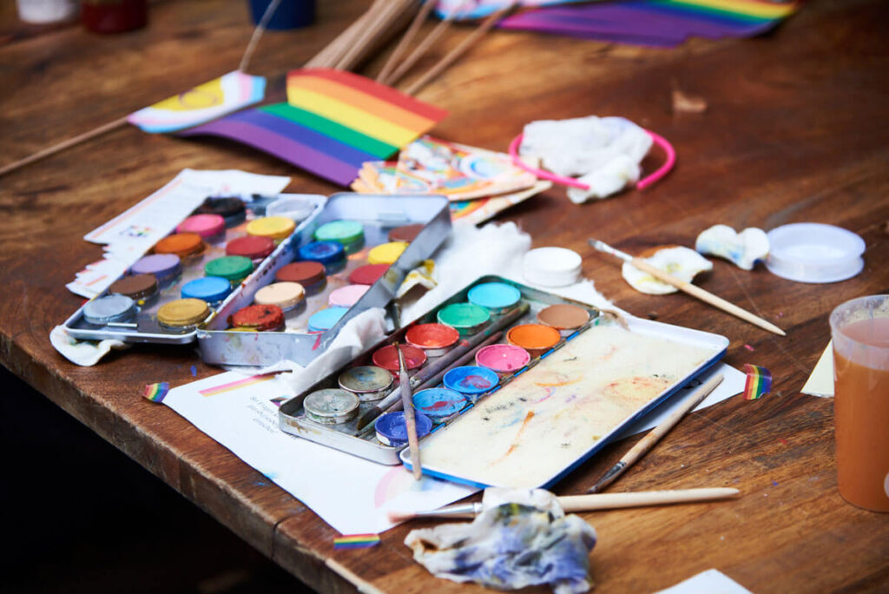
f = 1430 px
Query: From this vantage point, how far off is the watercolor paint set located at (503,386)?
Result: Approx. 770 millimetres.
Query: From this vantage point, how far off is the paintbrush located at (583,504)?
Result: Approx. 694 millimetres.
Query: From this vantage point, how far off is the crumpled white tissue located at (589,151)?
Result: Approx. 1045 millimetres.
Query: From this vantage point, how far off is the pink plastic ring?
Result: Approx. 1006 millimetres.
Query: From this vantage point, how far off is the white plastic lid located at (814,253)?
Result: Approx. 922 millimetres.
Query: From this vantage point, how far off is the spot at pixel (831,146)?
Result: Approx. 1072 millimetres.
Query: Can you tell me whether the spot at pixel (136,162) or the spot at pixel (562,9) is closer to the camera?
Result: The spot at pixel (136,162).
